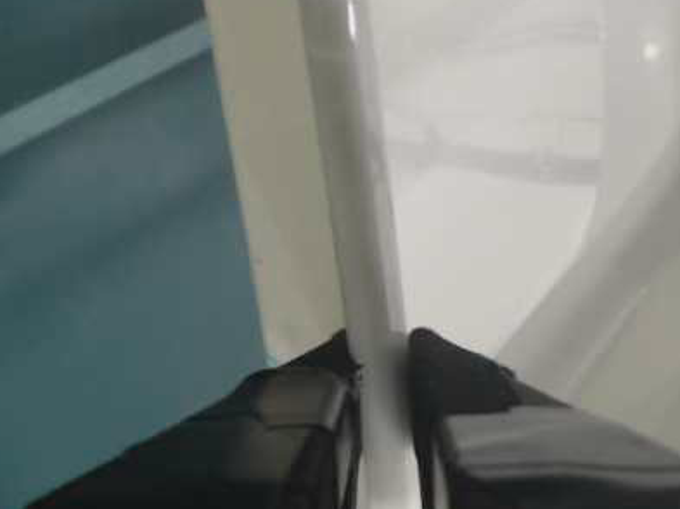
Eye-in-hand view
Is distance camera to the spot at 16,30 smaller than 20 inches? Yes.
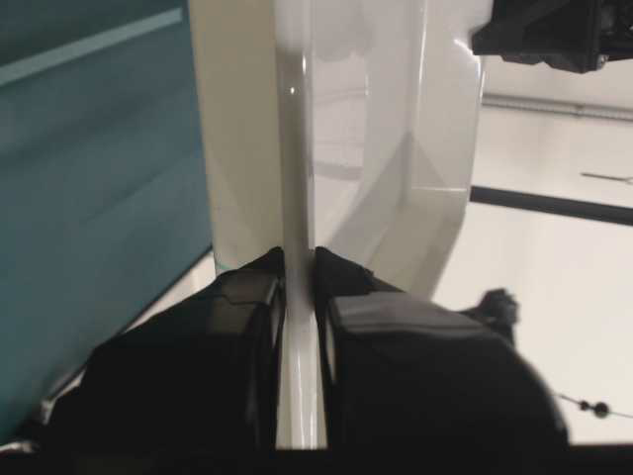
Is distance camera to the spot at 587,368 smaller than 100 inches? Yes.
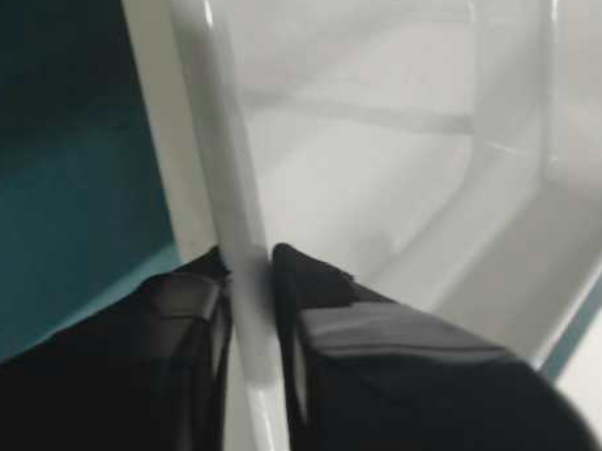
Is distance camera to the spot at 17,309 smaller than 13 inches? Yes.
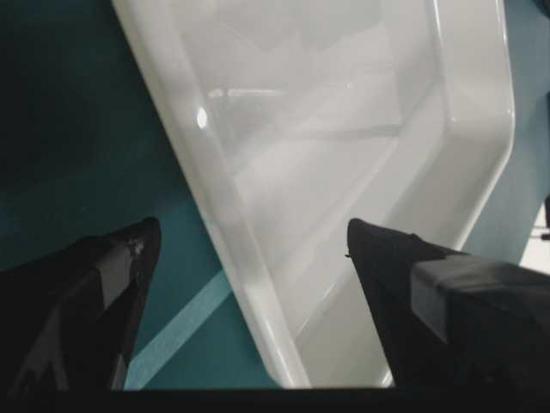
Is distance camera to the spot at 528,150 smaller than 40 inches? Yes.
